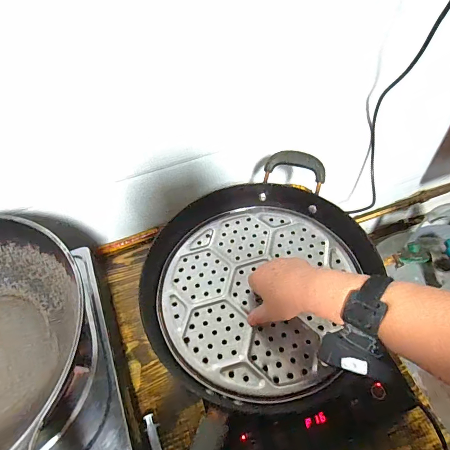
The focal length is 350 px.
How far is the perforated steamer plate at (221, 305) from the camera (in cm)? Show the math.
Edges: (162, 270), (356, 270)
Real size: about 29.1 cm
Apparent size = 356 - 162 = 194 px
Distance = focal length * real size / apparent size = 350 * 29.1 / 194 = 52.5 cm
